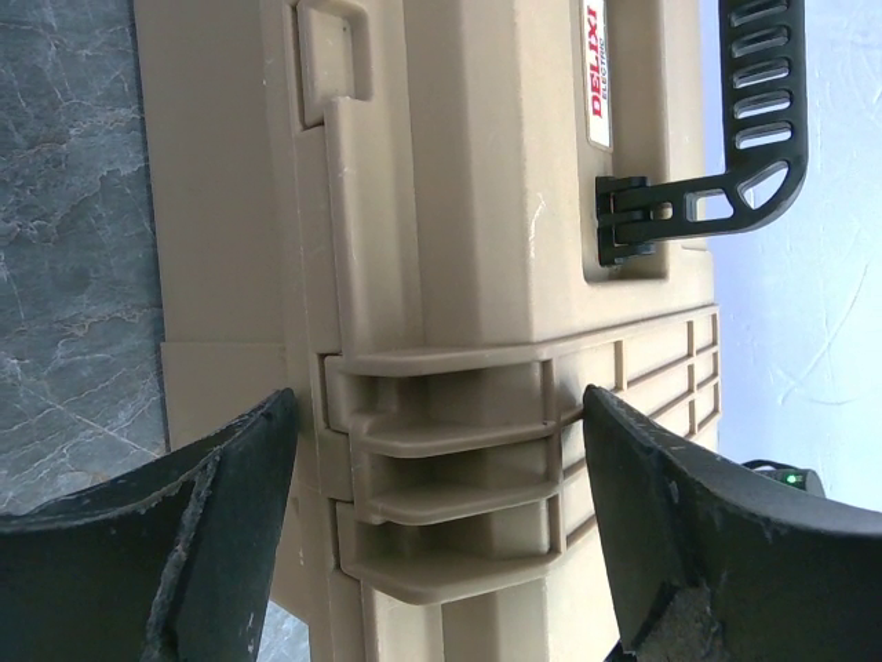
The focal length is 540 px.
Q1. How far past the fingertips, in the pointing direction, is the ribbed black carry handle located at (761, 31) (inches)?
A1. The ribbed black carry handle located at (761, 31) is 4.1 inches ahead.

Q2. Which way to the ribbed black carry handle located at (761, 31) from the tool tip, left or right?
A2. From what I can see, right.

